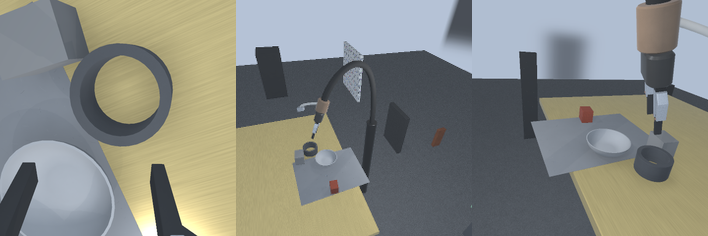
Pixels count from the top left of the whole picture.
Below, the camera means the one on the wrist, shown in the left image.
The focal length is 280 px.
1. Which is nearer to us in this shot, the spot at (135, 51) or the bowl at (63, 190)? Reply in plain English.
Looking at the spot at (135, 51) and the bowl at (63, 190), the camera sits closer to the spot at (135, 51).
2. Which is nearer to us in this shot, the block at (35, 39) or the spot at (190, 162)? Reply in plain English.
Looking at the block at (35, 39) and the spot at (190, 162), the camera sits closer to the block at (35, 39).
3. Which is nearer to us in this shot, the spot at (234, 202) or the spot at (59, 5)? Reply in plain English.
Looking at the spot at (234, 202) and the spot at (59, 5), the camera sits closer to the spot at (59, 5).
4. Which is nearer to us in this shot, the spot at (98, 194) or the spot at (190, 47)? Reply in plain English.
Looking at the spot at (98, 194) and the spot at (190, 47), the camera sits closer to the spot at (190, 47).
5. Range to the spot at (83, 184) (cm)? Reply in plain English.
Seen from the camera, the spot at (83, 184) lies at a depth of 34 cm.
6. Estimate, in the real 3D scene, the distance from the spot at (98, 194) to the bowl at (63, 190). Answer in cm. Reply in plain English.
The segment joining the spot at (98, 194) and the bowl at (63, 190) has a length of 5 cm.
